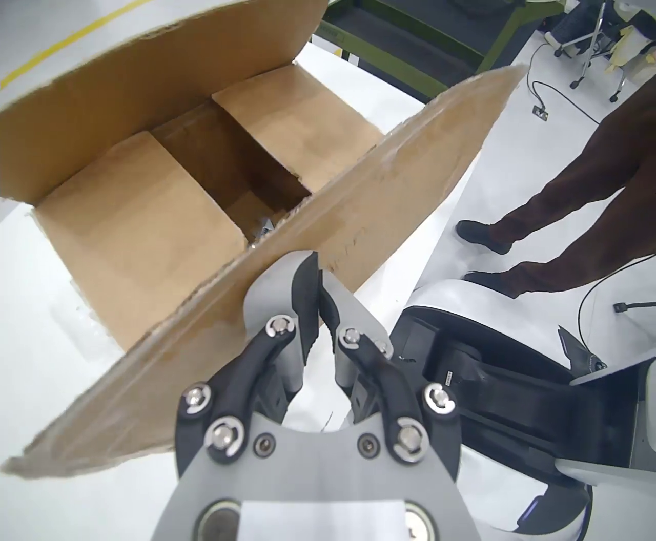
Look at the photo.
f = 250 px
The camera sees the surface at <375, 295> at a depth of 37.4 centimeters.
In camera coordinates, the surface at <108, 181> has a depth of 18.6 centimeters.
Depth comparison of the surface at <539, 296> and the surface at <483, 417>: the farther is the surface at <539, 296>.
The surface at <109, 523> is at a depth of 24.3 centimeters.
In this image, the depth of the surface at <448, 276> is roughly 110.2 centimeters.
